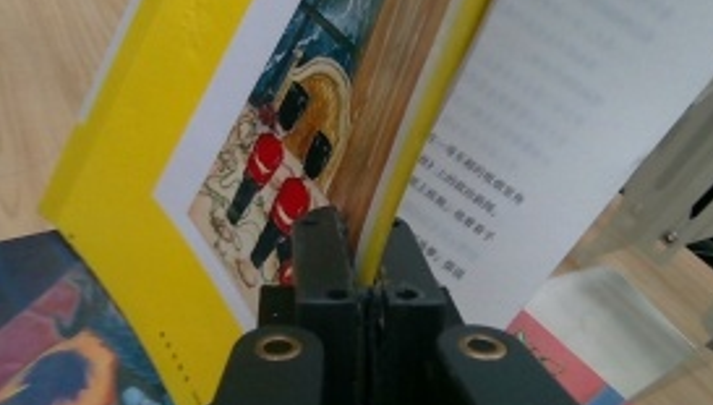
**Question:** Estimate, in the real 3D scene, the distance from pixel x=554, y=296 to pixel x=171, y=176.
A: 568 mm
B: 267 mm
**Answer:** B

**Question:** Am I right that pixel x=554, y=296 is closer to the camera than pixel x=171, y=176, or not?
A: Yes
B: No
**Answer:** B

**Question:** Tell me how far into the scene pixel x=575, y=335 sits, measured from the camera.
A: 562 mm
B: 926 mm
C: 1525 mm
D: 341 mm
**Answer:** D

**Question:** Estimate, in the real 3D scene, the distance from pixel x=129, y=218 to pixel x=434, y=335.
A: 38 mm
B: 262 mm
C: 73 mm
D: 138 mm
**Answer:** D

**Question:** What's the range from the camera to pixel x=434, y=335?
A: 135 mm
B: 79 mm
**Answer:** B

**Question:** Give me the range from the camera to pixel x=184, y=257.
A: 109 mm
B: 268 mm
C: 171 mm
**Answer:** C

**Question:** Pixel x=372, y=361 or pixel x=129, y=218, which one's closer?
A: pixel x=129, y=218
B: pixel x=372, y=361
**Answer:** B

